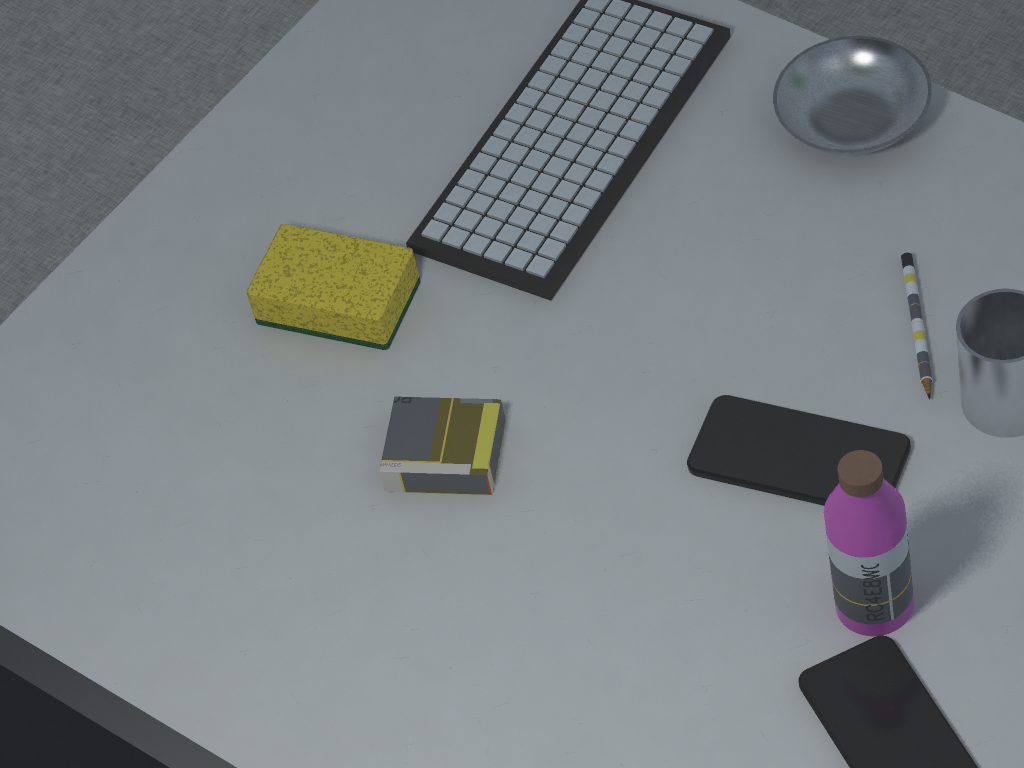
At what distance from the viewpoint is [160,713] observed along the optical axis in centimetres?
246.7

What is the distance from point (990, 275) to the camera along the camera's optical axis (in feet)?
8.55

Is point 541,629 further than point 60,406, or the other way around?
point 60,406

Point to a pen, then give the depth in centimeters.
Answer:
(917, 322), 257.7 centimeters

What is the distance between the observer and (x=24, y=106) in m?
3.81

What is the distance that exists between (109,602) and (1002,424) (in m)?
0.67

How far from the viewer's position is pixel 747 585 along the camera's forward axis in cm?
246.2

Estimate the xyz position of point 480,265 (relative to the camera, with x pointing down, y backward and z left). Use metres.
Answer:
(-0.092, -2.667, 0.024)

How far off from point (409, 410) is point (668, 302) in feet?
0.73

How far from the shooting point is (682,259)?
265.9 cm

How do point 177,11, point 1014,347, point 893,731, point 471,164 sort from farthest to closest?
1. point 177,11
2. point 471,164
3. point 1014,347
4. point 893,731

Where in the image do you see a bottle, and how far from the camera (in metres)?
[868, 548], 2.337 metres

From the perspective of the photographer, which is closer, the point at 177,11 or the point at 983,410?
the point at 983,410

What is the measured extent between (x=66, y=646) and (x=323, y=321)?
0.33 metres

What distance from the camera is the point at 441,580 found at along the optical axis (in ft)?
8.21

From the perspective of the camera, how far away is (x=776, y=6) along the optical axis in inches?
147.29

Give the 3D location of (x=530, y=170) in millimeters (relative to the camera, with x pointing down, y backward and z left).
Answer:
(-169, -2716, -15)

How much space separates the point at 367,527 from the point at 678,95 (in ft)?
1.51

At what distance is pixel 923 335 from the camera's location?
256.9cm
